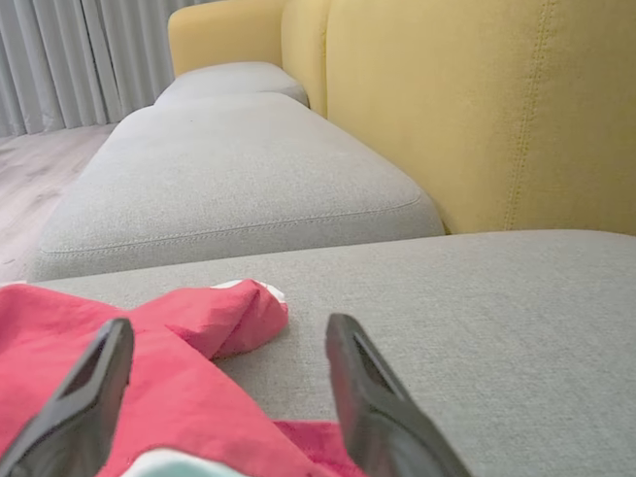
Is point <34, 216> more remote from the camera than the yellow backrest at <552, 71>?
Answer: yes
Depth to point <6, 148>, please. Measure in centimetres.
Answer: 290 cm
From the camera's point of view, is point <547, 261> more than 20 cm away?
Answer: yes
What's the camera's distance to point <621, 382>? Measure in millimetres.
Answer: 267 mm
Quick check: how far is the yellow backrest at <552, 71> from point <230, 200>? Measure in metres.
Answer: 0.37 m
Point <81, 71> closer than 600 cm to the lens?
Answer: yes
